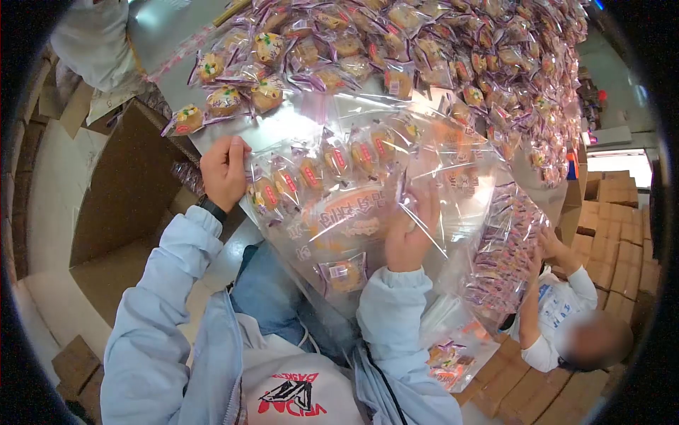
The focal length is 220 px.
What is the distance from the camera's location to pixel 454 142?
0.401m

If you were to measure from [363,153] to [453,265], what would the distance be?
335mm

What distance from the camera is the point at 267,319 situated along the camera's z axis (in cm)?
39.5

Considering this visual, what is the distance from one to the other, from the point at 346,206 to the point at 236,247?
0.957m

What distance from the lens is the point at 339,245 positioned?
1.244 ft

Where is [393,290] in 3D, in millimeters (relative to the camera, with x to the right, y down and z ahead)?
(87, 118, 300)

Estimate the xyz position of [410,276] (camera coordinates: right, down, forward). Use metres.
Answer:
(0.114, 0.099, 0.303)

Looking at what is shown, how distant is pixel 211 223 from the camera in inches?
10.93

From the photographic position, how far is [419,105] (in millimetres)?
395

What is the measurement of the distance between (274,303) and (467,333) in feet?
1.688

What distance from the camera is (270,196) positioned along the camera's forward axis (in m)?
0.299

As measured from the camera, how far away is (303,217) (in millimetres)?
364

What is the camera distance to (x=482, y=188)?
0.441 meters

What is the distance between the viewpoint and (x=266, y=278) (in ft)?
1.402

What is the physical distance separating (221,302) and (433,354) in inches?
18.91

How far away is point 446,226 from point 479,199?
0.396 feet

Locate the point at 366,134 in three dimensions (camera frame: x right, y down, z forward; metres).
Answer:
(0.052, -0.128, 0.347)

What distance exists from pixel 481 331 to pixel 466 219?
354 mm
